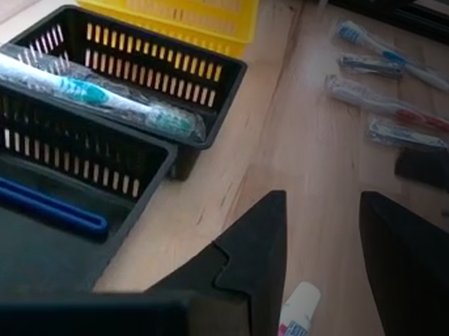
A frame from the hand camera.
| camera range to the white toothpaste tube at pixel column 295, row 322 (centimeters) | 23 |
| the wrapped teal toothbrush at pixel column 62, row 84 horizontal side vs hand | left |
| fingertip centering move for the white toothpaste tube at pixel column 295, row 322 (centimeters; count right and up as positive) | (-1, -12) |
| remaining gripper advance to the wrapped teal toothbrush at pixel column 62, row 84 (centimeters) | 18 |
